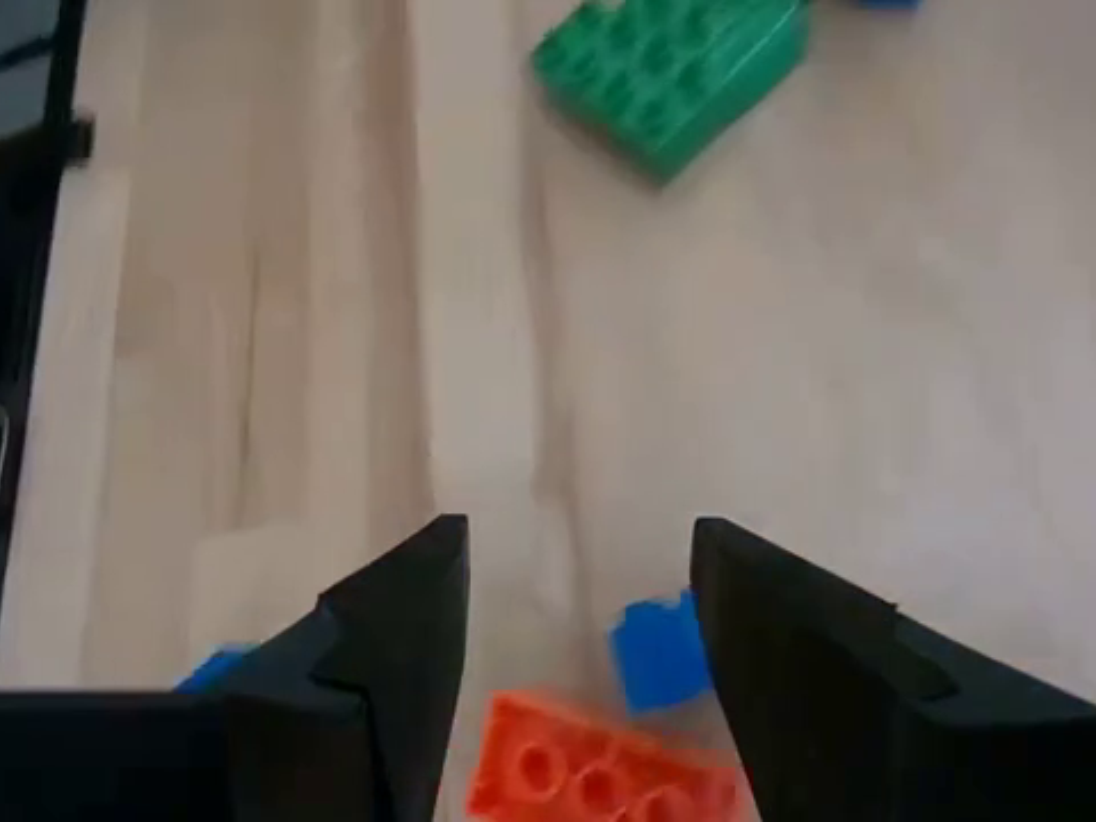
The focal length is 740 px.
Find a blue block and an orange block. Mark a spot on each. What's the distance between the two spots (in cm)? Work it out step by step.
Blue block: pixel (654, 651), depth ≈ 17.2 cm
Orange block: pixel (590, 761), depth ≈ 16.4 cm
Gap in the image plane ≈ 2.7 cm
Depth gap = 17.2 - 16.4 = 0.8 cm
Total distance = √(gap in the image plane² + depth gap²) = √(2.7² + 0.8²) = 2.8 cm
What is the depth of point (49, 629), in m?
0.276
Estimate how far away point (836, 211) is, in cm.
21.9
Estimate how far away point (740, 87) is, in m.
0.231
